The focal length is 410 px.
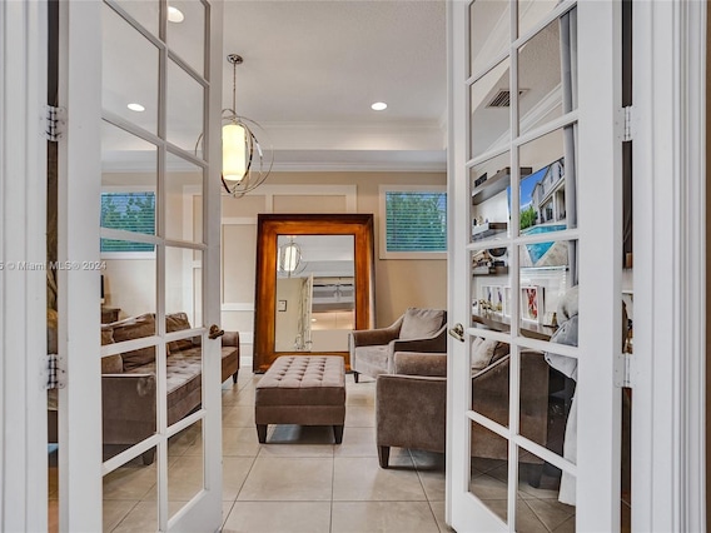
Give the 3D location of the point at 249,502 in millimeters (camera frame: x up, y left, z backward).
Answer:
(-1216, 546, -2088)

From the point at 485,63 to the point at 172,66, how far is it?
3.97ft

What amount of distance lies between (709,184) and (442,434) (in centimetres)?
177

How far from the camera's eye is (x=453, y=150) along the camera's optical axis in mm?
1793

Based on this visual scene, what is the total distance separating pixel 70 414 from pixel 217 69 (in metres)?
1.43

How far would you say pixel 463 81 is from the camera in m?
1.70

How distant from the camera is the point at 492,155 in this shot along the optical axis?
1.57 m

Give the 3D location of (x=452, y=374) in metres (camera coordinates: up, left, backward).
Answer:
(-0.47, -0.42, -1.78)

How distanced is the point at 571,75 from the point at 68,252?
1521mm

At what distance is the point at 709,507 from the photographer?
40.6 inches

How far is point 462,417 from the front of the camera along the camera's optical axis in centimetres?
168

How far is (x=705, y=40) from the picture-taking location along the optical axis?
99cm

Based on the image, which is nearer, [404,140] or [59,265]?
[59,265]

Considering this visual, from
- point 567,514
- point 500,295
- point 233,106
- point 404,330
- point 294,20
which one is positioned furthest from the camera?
point 404,330

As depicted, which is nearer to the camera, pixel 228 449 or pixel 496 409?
pixel 496 409

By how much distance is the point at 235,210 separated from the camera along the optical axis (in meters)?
5.23

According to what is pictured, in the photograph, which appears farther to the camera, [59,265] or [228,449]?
[228,449]

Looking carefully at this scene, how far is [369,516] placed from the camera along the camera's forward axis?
1993 mm

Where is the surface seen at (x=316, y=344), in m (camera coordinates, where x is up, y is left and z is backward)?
(-0.97, 0.49, -5.03)

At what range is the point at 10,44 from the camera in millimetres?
945

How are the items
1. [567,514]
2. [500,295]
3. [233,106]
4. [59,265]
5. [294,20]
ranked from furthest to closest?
[233,106] > [294,20] > [500,295] > [567,514] > [59,265]

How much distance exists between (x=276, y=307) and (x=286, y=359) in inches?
58.9

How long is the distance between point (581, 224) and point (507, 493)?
986mm
